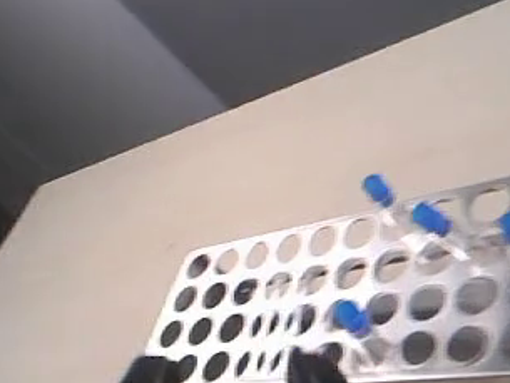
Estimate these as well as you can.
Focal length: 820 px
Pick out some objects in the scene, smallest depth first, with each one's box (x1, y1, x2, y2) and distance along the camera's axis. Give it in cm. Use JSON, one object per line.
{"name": "blue-capped test tube", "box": [334, 299, 391, 363], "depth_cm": 36.0}
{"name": "blue-capped test tube", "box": [411, 202, 470, 261], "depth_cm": 36.5}
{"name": "blue-capped test tube", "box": [363, 174, 425, 254], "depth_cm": 41.4}

